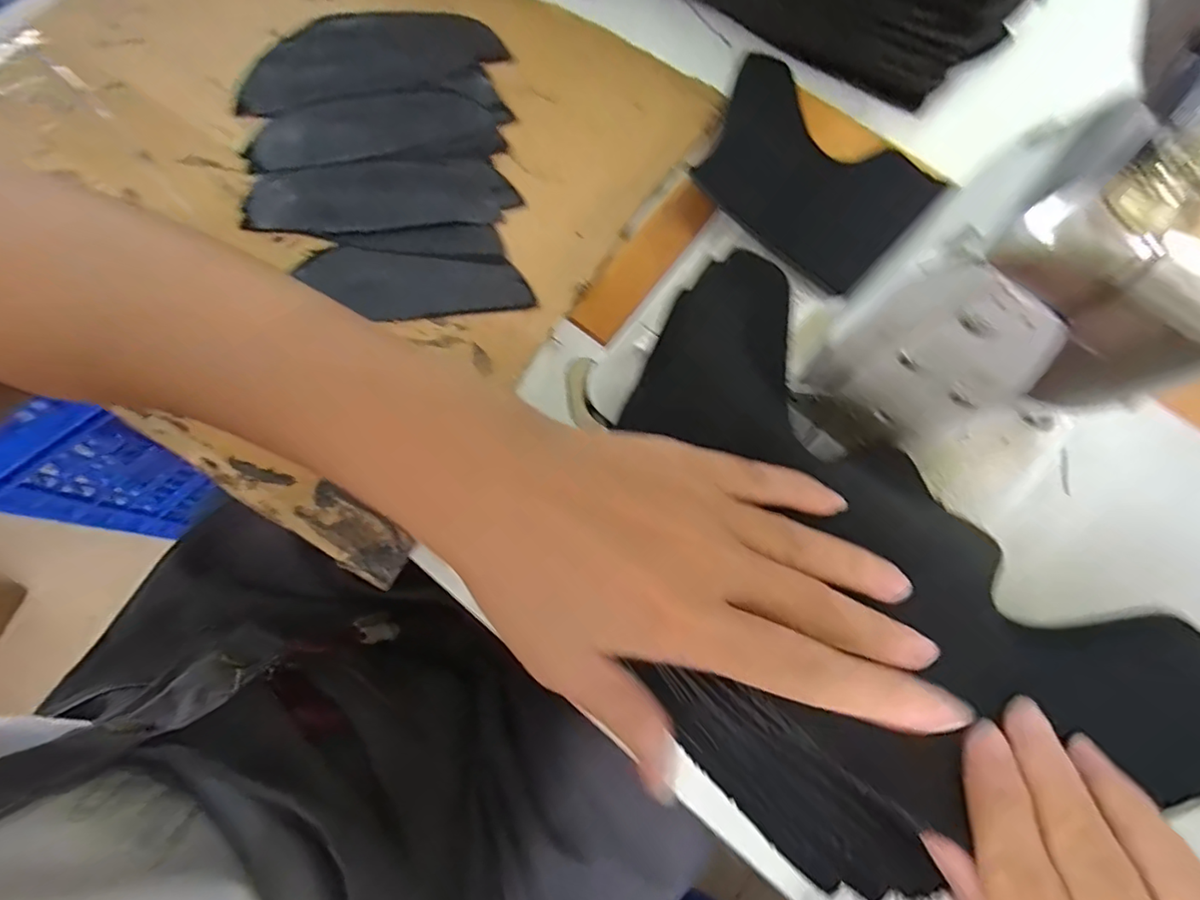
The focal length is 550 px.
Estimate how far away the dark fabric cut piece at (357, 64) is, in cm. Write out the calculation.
Edges: (236, 101), (508, 50)
Actual span ~ 16.6 cm
Span in the image = sqrt((508 - 236)**2 + (101 - 50)**2) = 277 px
Distance = focal length * actual span / span in the image = 550 * 16.6 / 277 = 33.0 cm
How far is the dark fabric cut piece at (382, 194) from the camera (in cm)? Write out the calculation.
Edges: (243, 210), (514, 187)
Actual span ~ 15.5 cm
Span in the image = sqrt((514 - 243)**2 + (210 - 187)**2) = 272 px
Distance = focal length * actual span / span in the image = 550 * 15.5 / 272 = 31.3 cm
